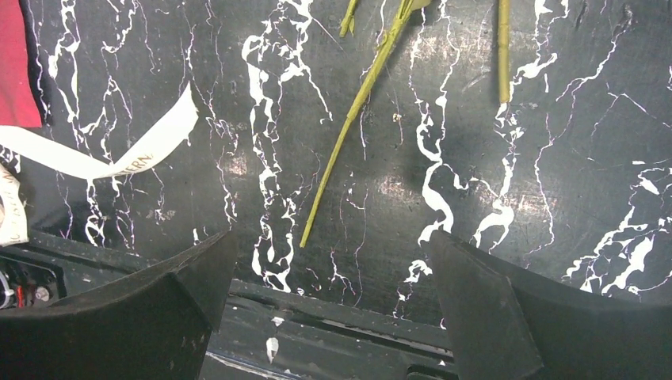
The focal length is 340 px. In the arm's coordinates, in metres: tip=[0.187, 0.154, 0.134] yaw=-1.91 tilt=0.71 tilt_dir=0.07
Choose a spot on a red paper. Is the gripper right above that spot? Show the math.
Red paper: at (20, 114)
Where the gripper would land: (376, 181)
Gap right in the picture ≈ -0.362 m
Gap up in the picture ≈ 0.053 m
Picture right, in the arm's axes = (cos(yaw), sin(yaw)) = (cos(-1.91), sin(-1.91)) = (-0.333, -0.943)
Picture up, in the arm's axes = (-sin(yaw), cos(yaw)) = (0.943, -0.333)
Move = gap right × picture right + gap up × picture up = -0.362 × (-0.333, -0.943) + 0.053 × (0.943, -0.333) = (0.171, 0.324) m
Target = tip + move = (0.187, 0.154) + (0.171, 0.324) = (0.358, 0.478) m
Distance to move = √(0.171² + 0.324²) = 0.366 m
Lined up (within 0.02 m)? 0.366 ≥ 0.02, so no
